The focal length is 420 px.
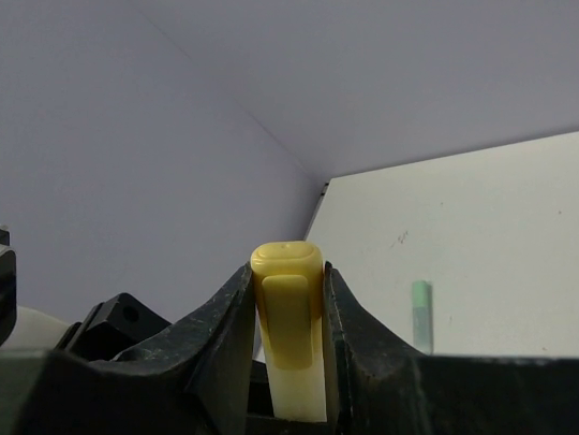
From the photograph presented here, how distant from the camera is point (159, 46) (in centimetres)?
78.9

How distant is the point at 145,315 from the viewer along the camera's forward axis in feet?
0.592

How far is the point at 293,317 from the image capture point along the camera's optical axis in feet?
0.462

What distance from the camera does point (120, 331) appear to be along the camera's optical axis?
0.167 m

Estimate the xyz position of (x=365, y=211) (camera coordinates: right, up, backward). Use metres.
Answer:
(0.149, 0.012, -0.829)

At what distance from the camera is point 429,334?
1.915ft

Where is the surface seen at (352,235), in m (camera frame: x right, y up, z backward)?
(0.121, -0.036, -0.813)

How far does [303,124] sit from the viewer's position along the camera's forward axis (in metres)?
0.855

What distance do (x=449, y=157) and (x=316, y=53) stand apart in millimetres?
298

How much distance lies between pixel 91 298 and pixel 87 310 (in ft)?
0.067

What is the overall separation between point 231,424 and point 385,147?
774 millimetres

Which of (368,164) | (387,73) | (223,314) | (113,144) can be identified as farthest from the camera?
(368,164)

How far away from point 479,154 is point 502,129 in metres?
0.056

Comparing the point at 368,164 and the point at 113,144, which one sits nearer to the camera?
the point at 113,144

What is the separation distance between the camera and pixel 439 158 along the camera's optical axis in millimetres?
771

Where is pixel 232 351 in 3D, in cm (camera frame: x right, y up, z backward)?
(-1.3, -3.1, -9.7)

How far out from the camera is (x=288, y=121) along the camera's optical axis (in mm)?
867

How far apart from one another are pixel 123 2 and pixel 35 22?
0.158m

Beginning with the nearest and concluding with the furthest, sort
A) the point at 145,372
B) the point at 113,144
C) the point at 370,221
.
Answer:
the point at 145,372, the point at 113,144, the point at 370,221

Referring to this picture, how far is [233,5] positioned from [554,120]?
0.524m

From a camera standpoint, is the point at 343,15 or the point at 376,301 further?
the point at 376,301

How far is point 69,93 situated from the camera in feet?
2.215

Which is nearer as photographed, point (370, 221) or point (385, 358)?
point (385, 358)
